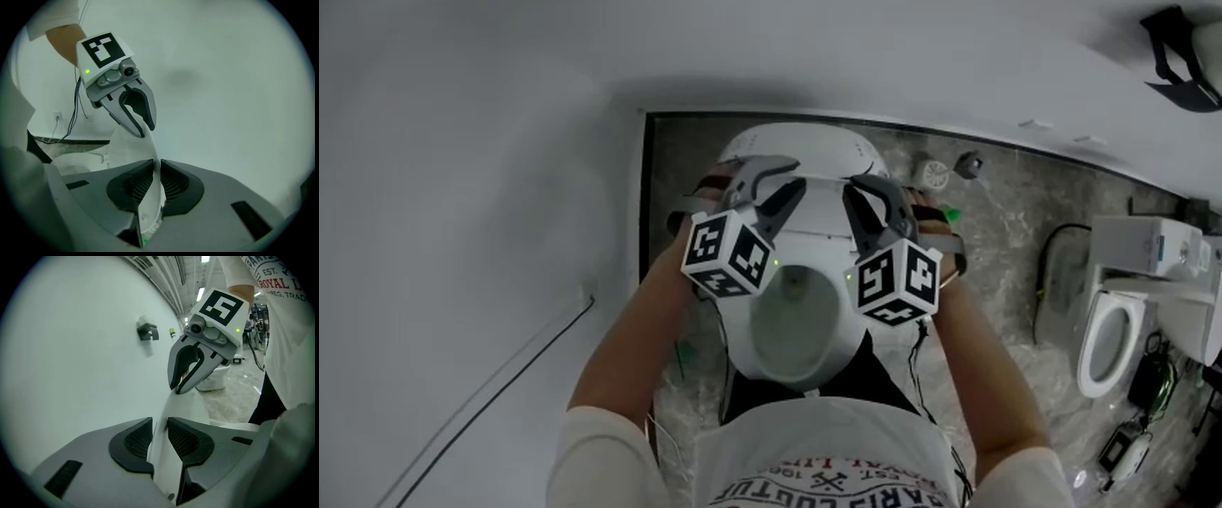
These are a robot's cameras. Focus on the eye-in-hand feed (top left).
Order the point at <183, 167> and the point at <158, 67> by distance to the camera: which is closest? the point at <183, 167>
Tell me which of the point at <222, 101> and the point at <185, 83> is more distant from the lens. the point at <185, 83>
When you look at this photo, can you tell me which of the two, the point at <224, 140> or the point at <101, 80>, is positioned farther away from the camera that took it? the point at <224, 140>
